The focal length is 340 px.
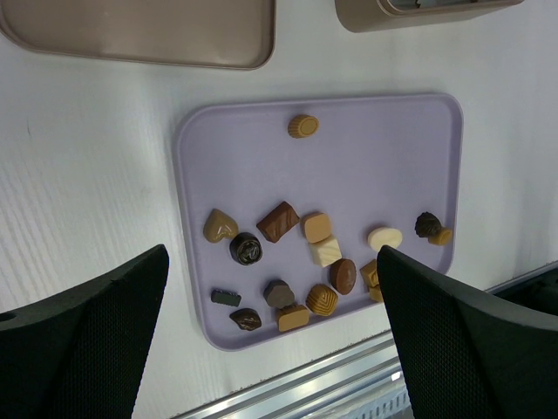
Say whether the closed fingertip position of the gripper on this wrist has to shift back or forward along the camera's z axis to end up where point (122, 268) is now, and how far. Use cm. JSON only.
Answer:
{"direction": "back", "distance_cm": 3.4}

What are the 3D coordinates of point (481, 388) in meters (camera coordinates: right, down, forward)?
(0.045, 0.039, 0.075)

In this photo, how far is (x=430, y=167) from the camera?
37.9cm

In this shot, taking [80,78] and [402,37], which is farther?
[402,37]

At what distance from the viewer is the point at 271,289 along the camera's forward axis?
1.040 ft

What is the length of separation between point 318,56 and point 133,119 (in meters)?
0.16

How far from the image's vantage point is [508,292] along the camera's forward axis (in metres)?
0.49

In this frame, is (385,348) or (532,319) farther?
(385,348)

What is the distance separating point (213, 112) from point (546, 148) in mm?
458

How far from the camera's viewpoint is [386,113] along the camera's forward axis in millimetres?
340

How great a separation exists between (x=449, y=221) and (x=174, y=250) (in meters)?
0.31

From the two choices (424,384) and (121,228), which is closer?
(424,384)

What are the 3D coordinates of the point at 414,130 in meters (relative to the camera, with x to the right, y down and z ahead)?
(0.142, -0.085, 0.359)

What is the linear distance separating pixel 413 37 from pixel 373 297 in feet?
0.88

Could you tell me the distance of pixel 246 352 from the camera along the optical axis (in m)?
0.34

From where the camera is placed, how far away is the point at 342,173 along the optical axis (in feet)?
1.09

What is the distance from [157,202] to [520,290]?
1.718ft

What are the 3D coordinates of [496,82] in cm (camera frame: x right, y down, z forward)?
(25.3, -15.0, 39.5)

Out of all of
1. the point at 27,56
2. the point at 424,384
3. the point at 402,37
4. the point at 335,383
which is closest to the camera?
the point at 424,384

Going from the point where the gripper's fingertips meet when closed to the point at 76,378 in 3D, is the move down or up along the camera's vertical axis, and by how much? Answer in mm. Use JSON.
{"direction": "down", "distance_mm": 22}

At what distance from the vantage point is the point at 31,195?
0.24 meters

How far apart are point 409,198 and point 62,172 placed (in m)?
0.33

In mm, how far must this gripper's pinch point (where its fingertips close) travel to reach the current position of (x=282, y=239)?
173

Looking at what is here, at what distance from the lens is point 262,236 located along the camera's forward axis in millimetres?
313

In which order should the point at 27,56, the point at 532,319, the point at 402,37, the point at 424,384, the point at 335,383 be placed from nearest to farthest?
the point at 532,319
the point at 424,384
the point at 27,56
the point at 402,37
the point at 335,383

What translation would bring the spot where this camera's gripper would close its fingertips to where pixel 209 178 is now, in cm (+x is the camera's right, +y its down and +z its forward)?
(-5.5, -4.5, 13.3)

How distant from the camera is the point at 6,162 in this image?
226mm
